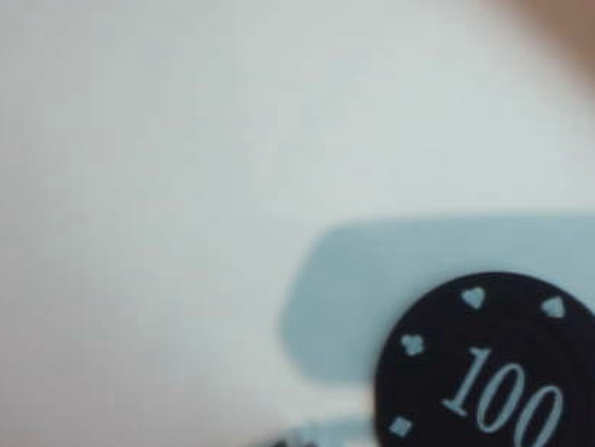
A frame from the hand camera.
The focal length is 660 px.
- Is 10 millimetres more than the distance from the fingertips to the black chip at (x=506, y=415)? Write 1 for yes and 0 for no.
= 0
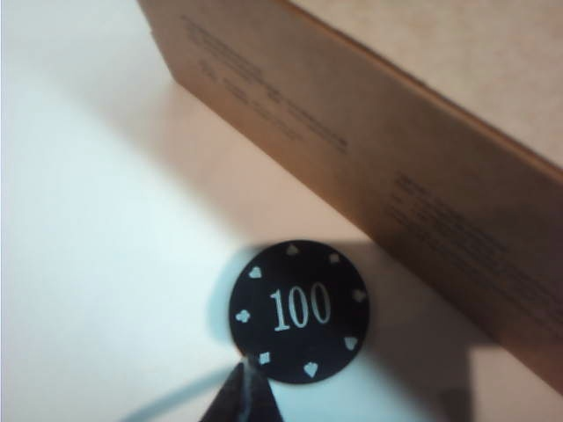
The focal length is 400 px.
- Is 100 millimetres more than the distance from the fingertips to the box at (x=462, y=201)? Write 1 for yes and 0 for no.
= 1
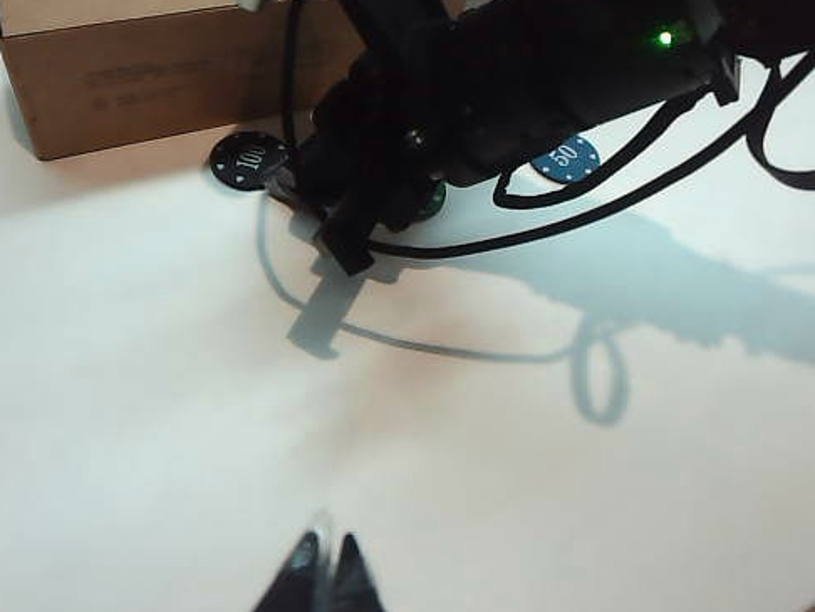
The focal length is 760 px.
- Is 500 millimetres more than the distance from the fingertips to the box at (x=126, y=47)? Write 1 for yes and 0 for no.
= 1
